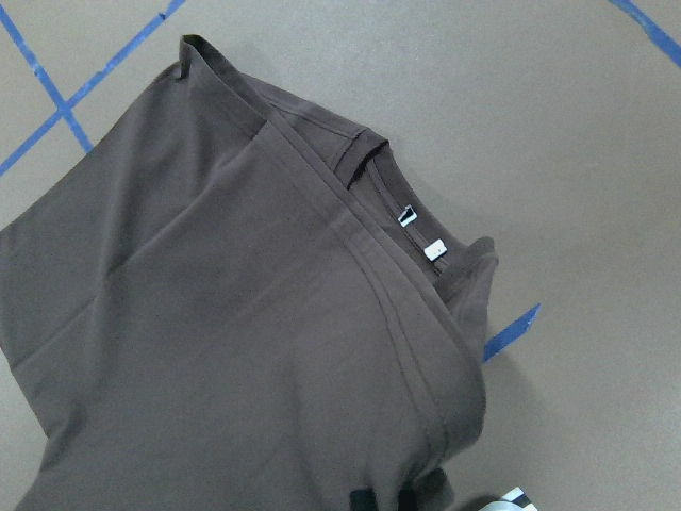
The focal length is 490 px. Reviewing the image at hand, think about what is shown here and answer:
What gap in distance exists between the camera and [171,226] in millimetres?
398

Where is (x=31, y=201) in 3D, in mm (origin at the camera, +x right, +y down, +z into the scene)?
(-282, -47, 446)

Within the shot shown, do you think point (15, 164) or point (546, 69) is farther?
point (15, 164)

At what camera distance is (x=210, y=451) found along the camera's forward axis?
35.7 cm

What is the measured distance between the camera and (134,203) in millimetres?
405

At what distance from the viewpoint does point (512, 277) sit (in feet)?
1.10

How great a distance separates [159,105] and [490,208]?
28.3 centimetres

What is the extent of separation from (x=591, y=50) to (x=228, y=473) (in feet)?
1.29

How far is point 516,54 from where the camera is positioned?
35.5 cm

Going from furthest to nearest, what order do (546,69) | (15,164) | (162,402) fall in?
(15,164) → (162,402) → (546,69)

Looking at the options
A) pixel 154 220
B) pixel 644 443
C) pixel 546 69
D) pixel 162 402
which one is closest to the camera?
pixel 644 443

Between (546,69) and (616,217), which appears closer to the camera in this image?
(616,217)

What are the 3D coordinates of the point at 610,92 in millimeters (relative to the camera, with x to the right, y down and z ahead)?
(184, -111, 336)

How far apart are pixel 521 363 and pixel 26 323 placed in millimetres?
403

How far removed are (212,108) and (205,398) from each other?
22.9cm

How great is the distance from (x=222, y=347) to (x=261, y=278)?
0.194 feet

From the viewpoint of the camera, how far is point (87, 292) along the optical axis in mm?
409

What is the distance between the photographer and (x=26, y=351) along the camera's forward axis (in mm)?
418

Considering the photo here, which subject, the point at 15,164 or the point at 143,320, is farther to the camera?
the point at 15,164

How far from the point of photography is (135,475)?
1.229ft

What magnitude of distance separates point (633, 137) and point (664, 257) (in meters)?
0.08

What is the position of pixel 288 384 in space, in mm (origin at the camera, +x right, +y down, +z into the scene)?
(-37, 91, 344)

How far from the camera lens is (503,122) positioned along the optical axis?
0.35 m
